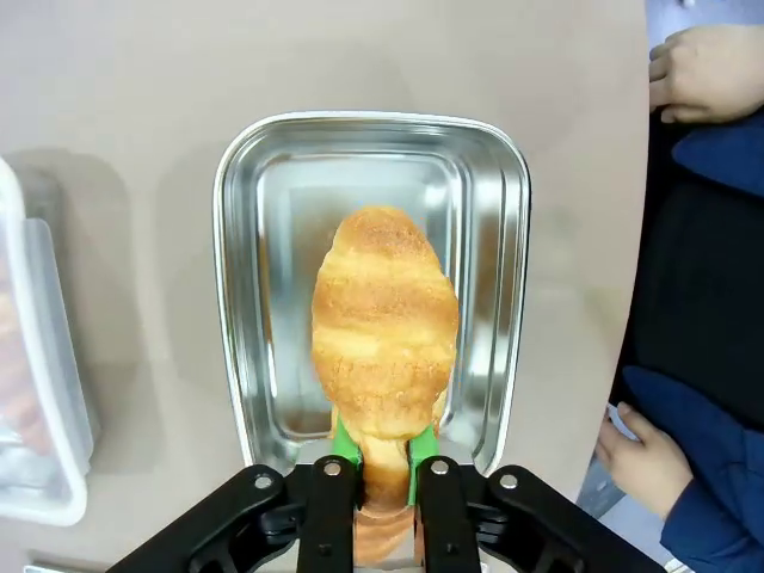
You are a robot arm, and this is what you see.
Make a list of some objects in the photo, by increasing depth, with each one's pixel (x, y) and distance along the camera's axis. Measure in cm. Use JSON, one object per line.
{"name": "clear plastic container", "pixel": [50, 267], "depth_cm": 15.0}
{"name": "silver metal tray", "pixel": [285, 184], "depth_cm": 20.3}

